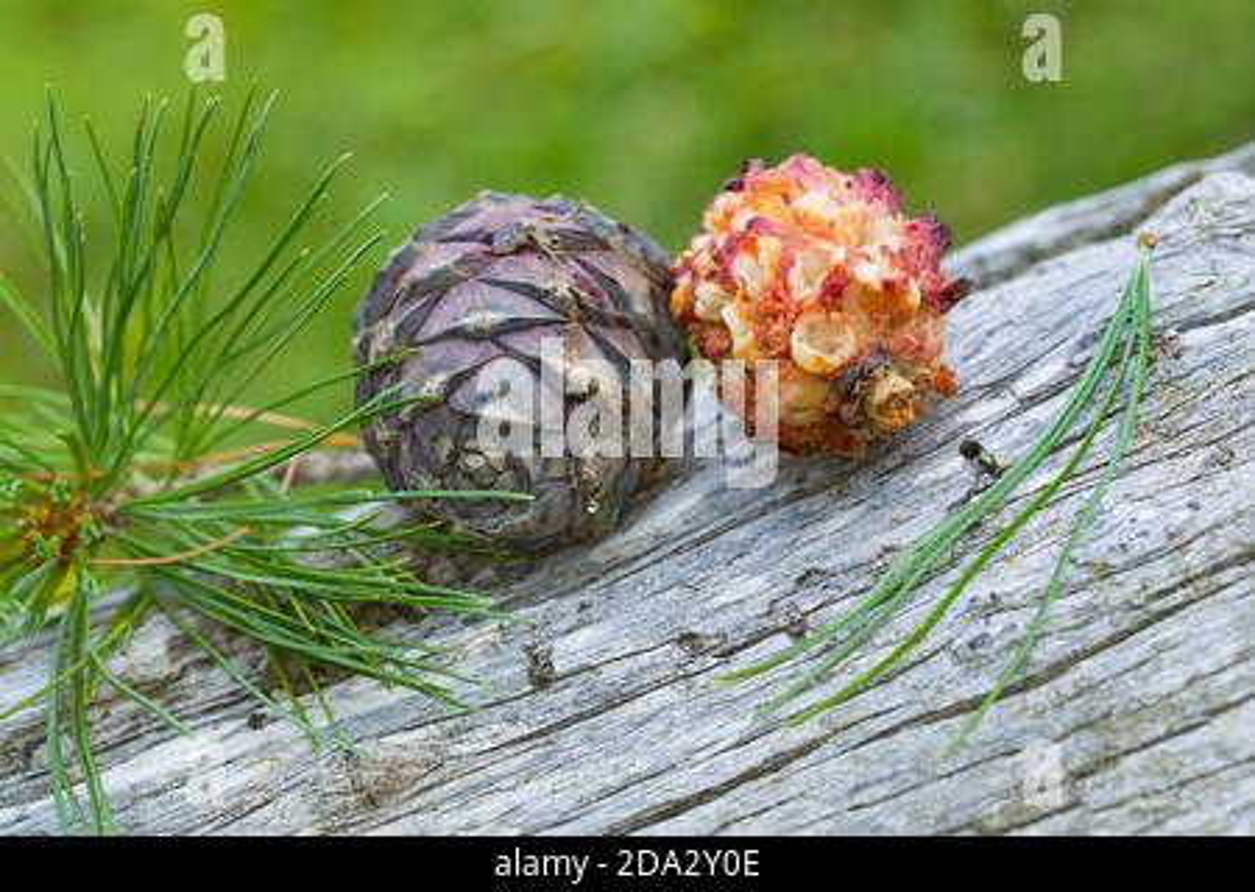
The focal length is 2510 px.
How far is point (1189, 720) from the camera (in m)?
0.346
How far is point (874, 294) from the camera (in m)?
0.382
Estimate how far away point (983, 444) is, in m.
0.390
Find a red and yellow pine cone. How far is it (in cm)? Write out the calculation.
Location: (821, 299)
Opposite edges: (729, 182), (913, 419)
Size in the image = sqrt((913 - 729)^2 + (419 - 182)^2) = 300 px
Real size: about 4.6 cm
Distance from the camera = focal length * real size / size in the image = 2510 * 4.6 / 300 = 38.5 cm
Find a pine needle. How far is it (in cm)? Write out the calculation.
Location: (955, 528)
Opposite edges: (799, 723), (1150, 238)
Size in the image = sqrt((1150 - 799)^2 + (723 - 238)^2) = 599 px
Real size: about 8.9 cm
Distance from the camera = focal length * real size / size in the image = 2510 * 8.9 / 599 = 37.3 cm
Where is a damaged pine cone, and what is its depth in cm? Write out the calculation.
Location: (511, 335)
Opposite edges: (481, 536), (542, 202)
Size in the image = sqrt((542 - 481)^2 + (536 - 202)^2) = 340 px
Real size: about 5.4 cm
Distance from the camera = focal length * real size / size in the image = 2510 * 5.4 / 340 = 39.9 cm
